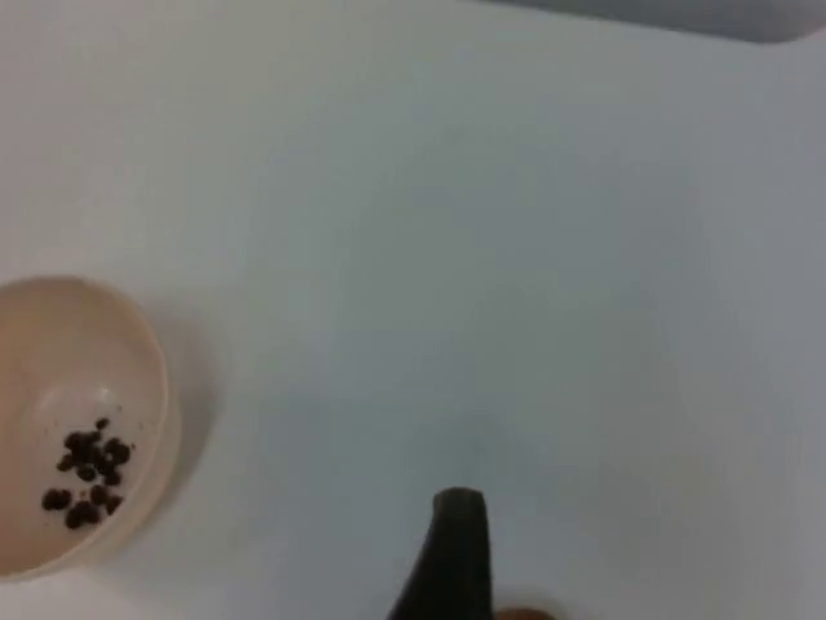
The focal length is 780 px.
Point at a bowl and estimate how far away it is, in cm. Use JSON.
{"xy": [65, 375], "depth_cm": 43.6}
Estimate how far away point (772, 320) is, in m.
0.419
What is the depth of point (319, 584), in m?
0.384
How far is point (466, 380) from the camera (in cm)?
42.2
